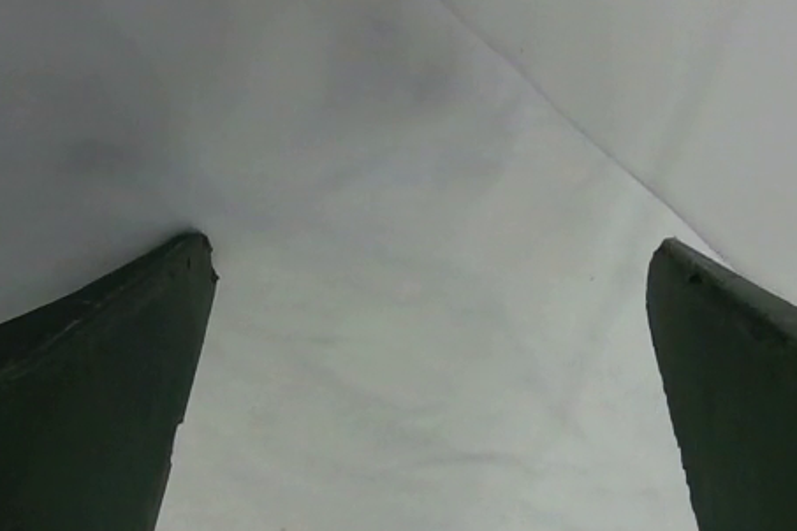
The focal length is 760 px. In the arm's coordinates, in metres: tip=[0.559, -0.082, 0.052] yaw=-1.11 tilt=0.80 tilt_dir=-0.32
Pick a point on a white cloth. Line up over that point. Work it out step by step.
White cloth: pixel (387, 6)
Where the gripper would land: (347, 213)
Error right in the image ≈ 0.010 m
Error up in the image ≈ 0.045 m
Image right, in the arm's axes = (cos(yaw), sin(yaw)) = (cos(-1.11), sin(-1.11)) = (0.445, -0.896)
Image up, in the arm's axes = (-sin(yaw), cos(yaw)) = (0.896, 0.445)
Move = error right × image right + error up × image up = 0.010 × (0.445, -0.896) + 0.045 × (0.896, 0.445) = (0.045, 0.011) m
New position = tip + move = (0.559, -0.082) + (0.045, 0.011) = (0.604, -0.071) m
Distance to move = √(0.045² + 0.011²) = 0.046 m
Lined up before the move (within 0.02 m)? 0.046 ≥ 0.02, so no
